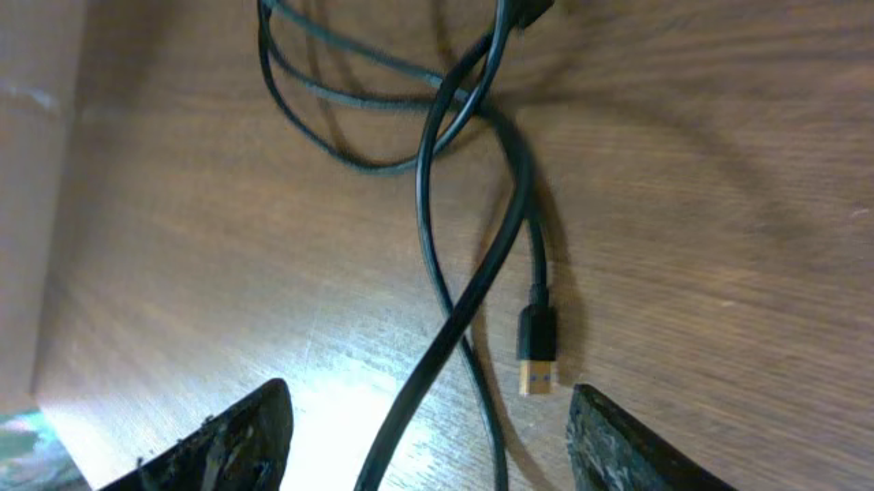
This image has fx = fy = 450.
Sideways, where's the small plug near (538, 333) compared to the fingertips? I need it in cm. Round it. Return JSON. Use signs: + is right.
Answer:
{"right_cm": 4}
How far to go forward till I'm level with the small plug near (538, 333)? I need it in cm. Round it. Return JSON.
Answer:
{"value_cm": 7}
